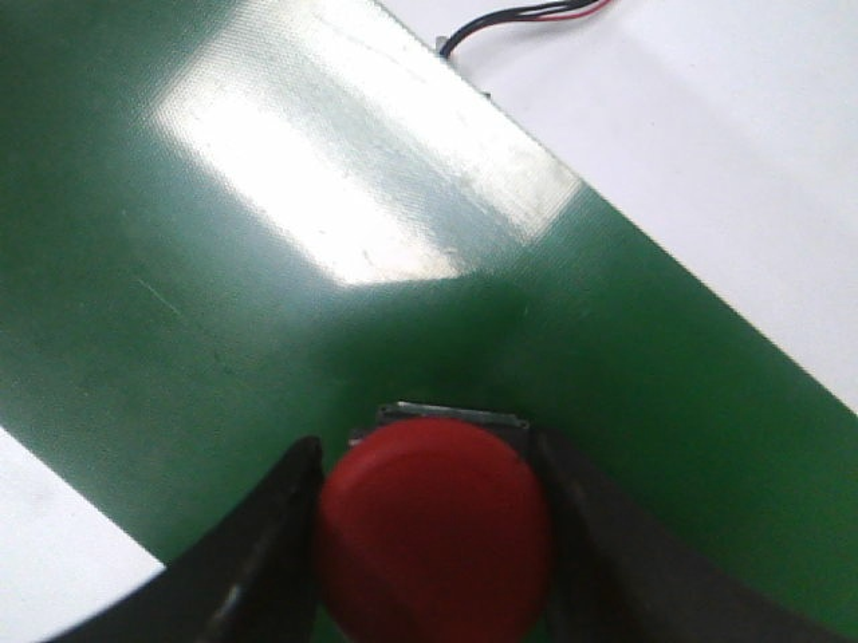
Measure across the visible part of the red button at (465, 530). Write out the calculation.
True size ~ 3.3 cm
Endpoints: (315, 530), (550, 530)
Size in the image = 550 - 315 = 235 px
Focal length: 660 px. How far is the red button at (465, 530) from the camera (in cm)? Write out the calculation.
Distance from the camera = focal length * true size / size in the image = 660 * 3.3 / 235 = 9.3 cm
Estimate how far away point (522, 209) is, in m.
0.175
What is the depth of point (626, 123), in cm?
24.8
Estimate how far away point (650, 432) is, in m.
0.175
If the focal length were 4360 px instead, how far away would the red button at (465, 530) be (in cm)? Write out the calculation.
Distance from the camera = focal length * true size / size in the image = 4360 * 3.3 / 235 = 61.2 cm
